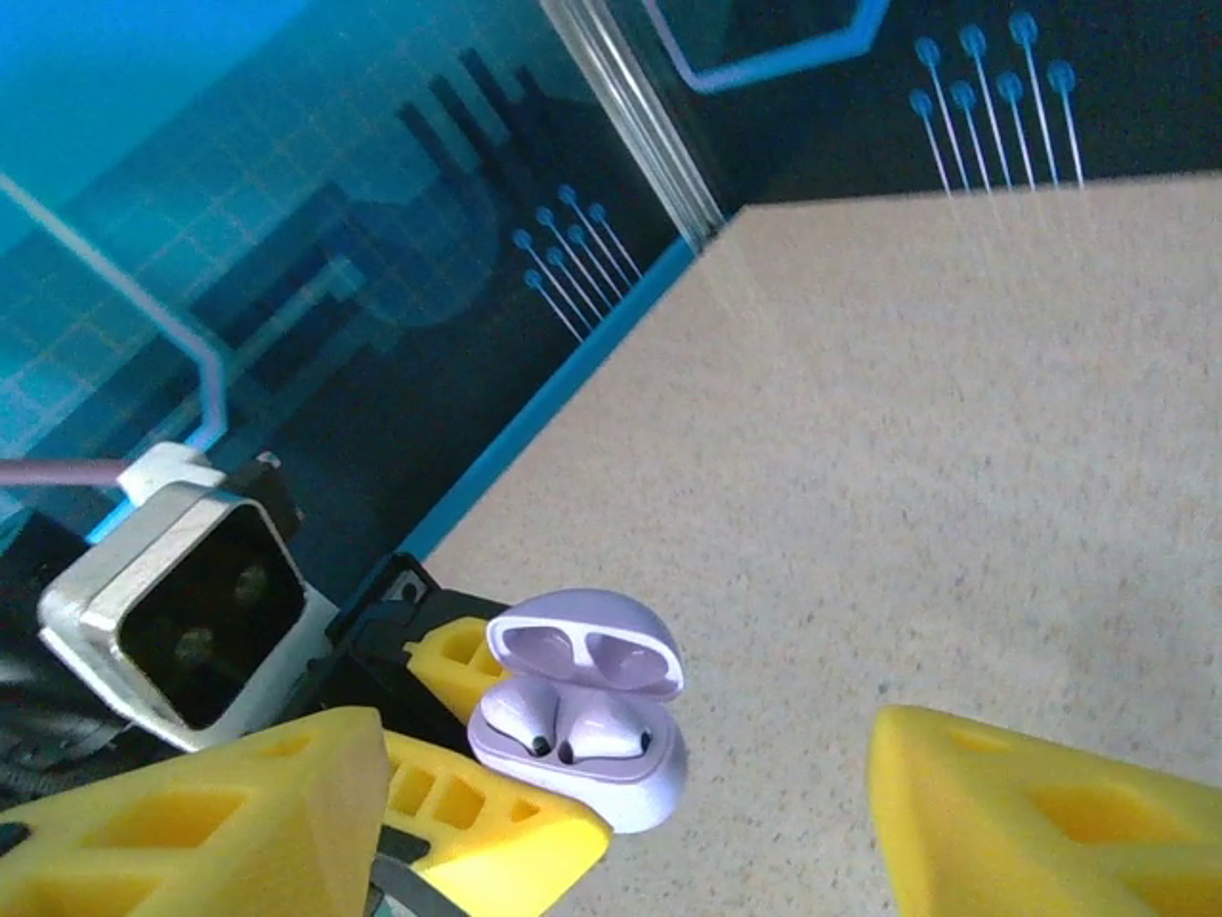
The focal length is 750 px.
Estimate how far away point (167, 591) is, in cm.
15.3
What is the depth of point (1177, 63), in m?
0.470
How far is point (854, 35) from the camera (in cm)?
60.6
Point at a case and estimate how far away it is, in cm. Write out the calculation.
Position in the image: (640, 774)
Edge pixels: (567, 795), (610, 593)
Size in pixels = √((610 − 567)² + (795 − 593)²) = 207 px
True size ≈ 4.2 cm
Depth = focal length × true size / size in pixels = 750 × 4.2 / 207 = 15.2 cm
